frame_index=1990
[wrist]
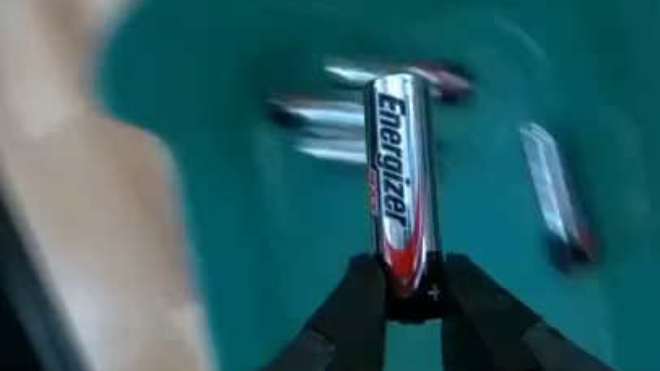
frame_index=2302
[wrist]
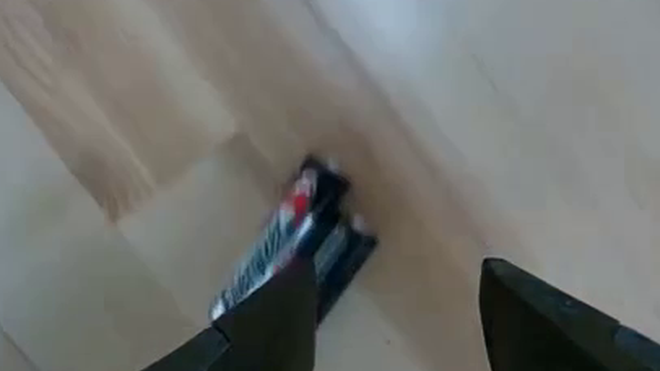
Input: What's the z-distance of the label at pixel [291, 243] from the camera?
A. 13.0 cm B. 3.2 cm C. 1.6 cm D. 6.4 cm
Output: A
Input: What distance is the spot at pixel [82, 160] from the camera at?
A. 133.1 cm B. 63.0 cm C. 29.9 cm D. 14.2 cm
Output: D
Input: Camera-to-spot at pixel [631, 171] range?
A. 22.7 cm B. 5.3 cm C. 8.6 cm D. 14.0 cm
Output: D
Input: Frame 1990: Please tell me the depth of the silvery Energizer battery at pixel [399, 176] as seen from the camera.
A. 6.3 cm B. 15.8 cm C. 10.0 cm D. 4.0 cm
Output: C
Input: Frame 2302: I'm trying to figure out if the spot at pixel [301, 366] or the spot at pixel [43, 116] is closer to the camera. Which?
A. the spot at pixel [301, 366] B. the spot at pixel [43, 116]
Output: A
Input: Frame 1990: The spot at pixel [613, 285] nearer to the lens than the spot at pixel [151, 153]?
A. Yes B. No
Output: A
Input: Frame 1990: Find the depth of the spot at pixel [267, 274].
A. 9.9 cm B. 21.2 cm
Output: B
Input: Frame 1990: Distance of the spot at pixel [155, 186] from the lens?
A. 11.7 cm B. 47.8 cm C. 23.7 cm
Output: C
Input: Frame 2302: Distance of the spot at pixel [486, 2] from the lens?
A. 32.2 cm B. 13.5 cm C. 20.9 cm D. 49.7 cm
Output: B
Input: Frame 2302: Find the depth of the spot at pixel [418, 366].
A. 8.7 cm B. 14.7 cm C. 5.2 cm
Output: B
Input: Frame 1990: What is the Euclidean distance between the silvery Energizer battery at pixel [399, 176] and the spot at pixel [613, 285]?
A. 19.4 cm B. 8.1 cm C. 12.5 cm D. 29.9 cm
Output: C
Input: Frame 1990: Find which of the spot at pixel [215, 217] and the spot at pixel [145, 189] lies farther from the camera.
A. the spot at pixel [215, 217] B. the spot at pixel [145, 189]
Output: B
